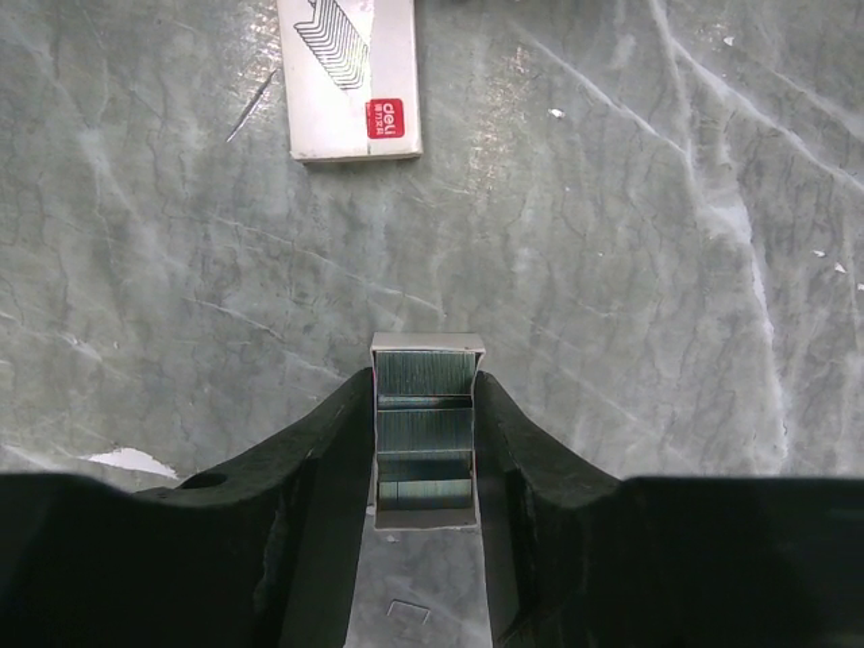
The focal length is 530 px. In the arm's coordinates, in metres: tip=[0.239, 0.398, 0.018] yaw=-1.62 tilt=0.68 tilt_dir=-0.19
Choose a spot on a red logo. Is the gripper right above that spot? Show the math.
Red logo: pixel (385, 114)
Spot straight below the gripper: (422, 387)
Error right in the image ≈ -0.008 m
Error up in the image ≈ 0.070 m
Image right, in the arm's axes = (cos(yaw), sin(yaw)) = (cos(-1.62), sin(-1.62)) = (-0.049, -0.999)
Image up, in the arm's axes = (-sin(yaw), cos(yaw)) = (0.999, -0.049)
Move = error right × image right + error up × image up = -0.008 × (-0.049, -0.999) + 0.070 × (0.999, -0.049) = (0.070, 0.005) m
Target = tip + move = (0.239, 0.398) + (0.070, 0.005) = (0.309, 0.403) m
Distance to move = √(0.070² + 0.005²) = 0.070 m
Lined up (within 0.02 m)? 0.070 ≥ 0.02, so no
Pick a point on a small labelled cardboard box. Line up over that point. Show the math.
Small labelled cardboard box: pixel (348, 50)
Spot straight below the gripper: (422, 387)
Error right in the image ≈ -0.017 m
Error up in the image ≈ 0.083 m
Image right, in the arm's axes = (cos(yaw), sin(yaw)) = (cos(-1.62), sin(-1.62)) = (-0.049, -0.999)
Image up, in the arm's axes = (-sin(yaw), cos(yaw)) = (0.999, -0.049)
Move = error right × image right + error up × image up = -0.017 × (-0.049, -0.999) + 0.083 × (0.999, -0.049) = (0.084, 0.013) m
Target = tip + move = (0.239, 0.398) + (0.084, 0.013) = (0.323, 0.411) m
Distance to move = √(0.084² + 0.013²) = 0.085 m
Lined up already (within 0.02 m)? 0.085 ≥ 0.02, so no
